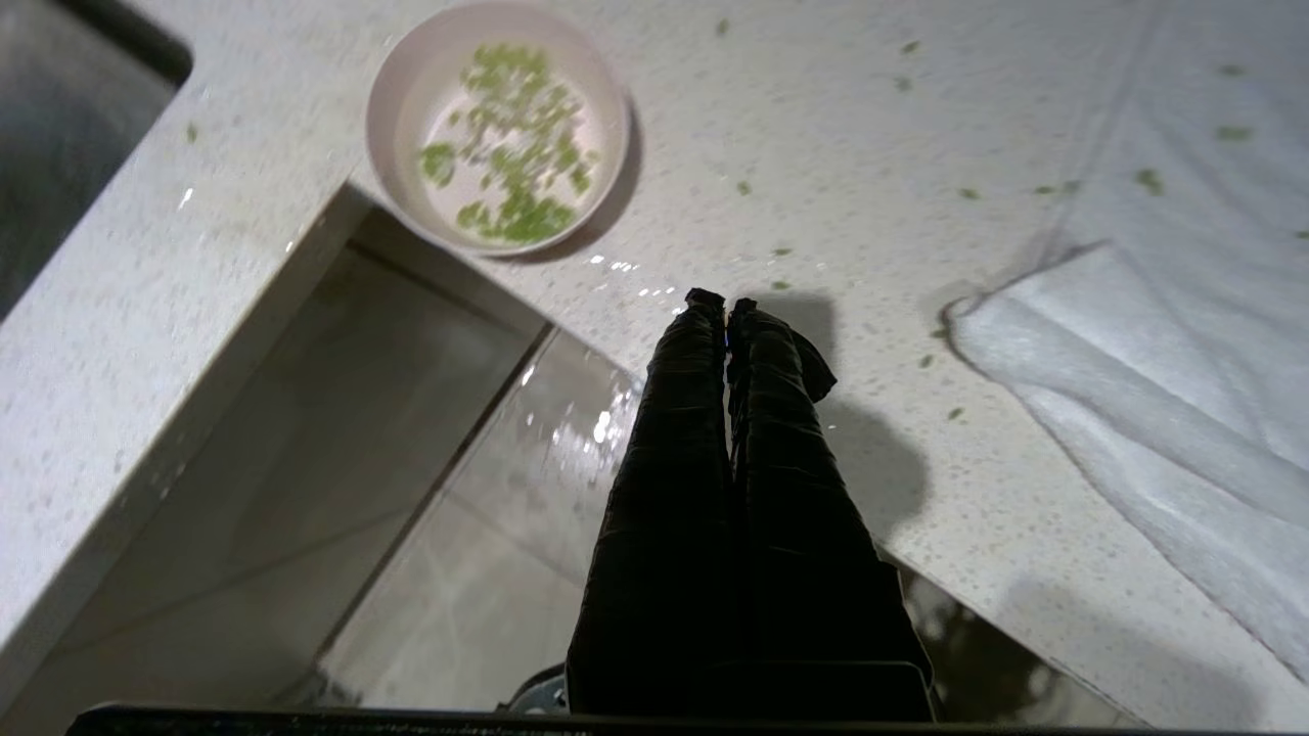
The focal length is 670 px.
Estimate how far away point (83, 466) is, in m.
0.336
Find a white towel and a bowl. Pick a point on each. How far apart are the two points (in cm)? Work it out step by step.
White towel: at (1142, 340), depth ≈ 31.4 cm
Bowl: at (424, 103), depth ≈ 33.8 cm
Difference across the image ≈ 36.9 cm
Depth difference = 33.8 − 31.4 = 2.4 cm
Distance = √(difference across the image² + depth difference²) = √(36.9² + 2.4²) = 37.0 cm
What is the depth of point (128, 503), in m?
0.348
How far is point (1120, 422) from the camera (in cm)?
32.0
